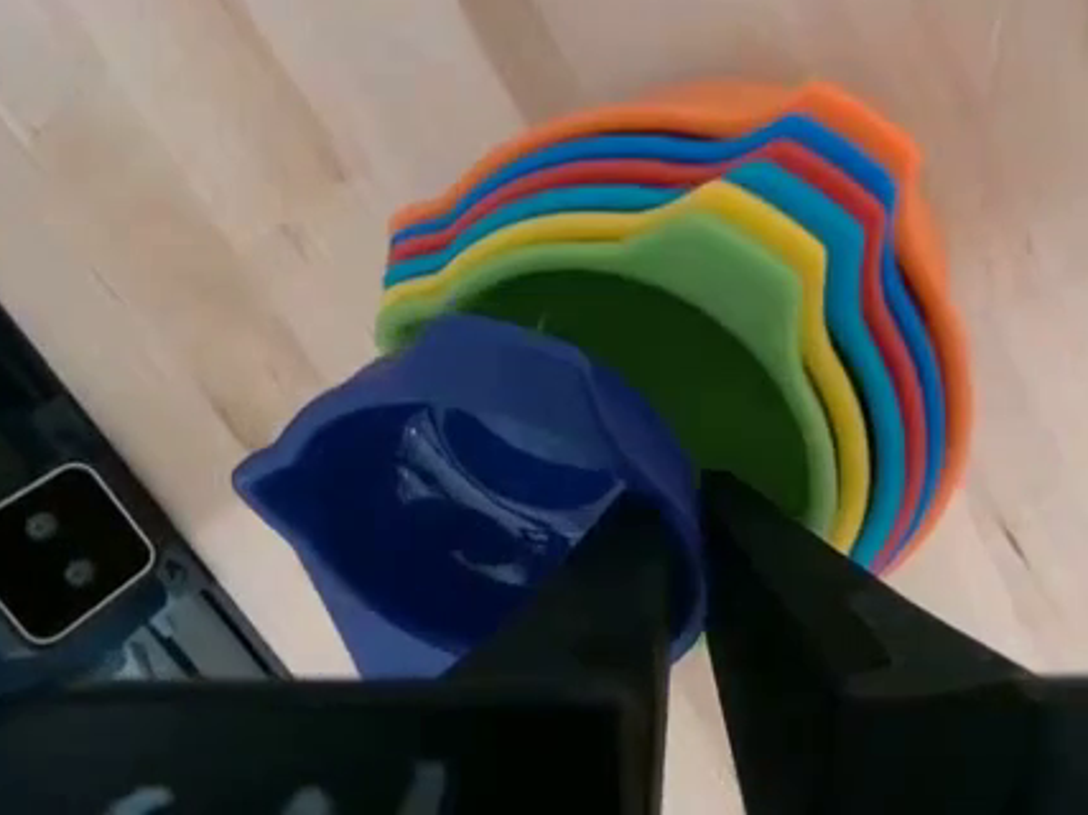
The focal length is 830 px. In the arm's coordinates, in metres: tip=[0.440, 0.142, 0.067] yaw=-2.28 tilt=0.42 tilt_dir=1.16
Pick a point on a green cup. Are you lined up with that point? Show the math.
Green cup: pixel (681, 370)
Spot straight below the gripper: (792, 314)
Offset right in the picture ≈ -0.002 m
Offset up in the picture ≈ 0.018 m (as if seen from straight overhead; perspective puts the point's pixel below the landing spot)
Picture right, in the arm's axes = (cos(yaw), sin(yaw)) = (cos(-2.28), sin(-2.28)) = (-0.651, -0.759)
Picture up, in the arm's axes = (-sin(yaw), cos(yaw)) = (0.759, -0.651)
Move = offset right × picture right + offset up × picture up = -0.002 × (-0.651, -0.759) + 0.018 × (0.759, -0.651) = (0.015, -0.010) m
New position = tip + move = (0.440, 0.142) + (0.015, -0.010) = (0.455, 0.132) m
Distance to move = √(0.015² + (-0.010)²) = 0.018 m
Lined up (within 0.02 m)? 0.018 < 0.02, so yes
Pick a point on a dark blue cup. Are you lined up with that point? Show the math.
Dark blue cup: pixel (472, 490)
Spot straight below the gripper: (792, 314)
Offset right in the picture ≈ -0.029 m
Offset up in the picture ≈ -0.002 m
Picture right, in the arm's axes = (cos(yaw), sin(yaw)) = (cos(-2.28), sin(-2.28)) = (-0.651, -0.759)
Picture up, in the arm's axes = (-sin(yaw), cos(yaw)) = (0.759, -0.651)
Move = offset right × picture right + offset up × picture up = -0.029 × (-0.651, -0.759) + (-0.002) × (0.759, -0.651) = (0.017, 0.023) m
New position = tip + move = (0.440, 0.142) + (0.017, 0.023) = (0.457, 0.165) m
Distance to move = √(0.017² + 0.023²) = 0.029 m
Lined up (within 0.02 m)? 0.029 ≥ 0.02, so no
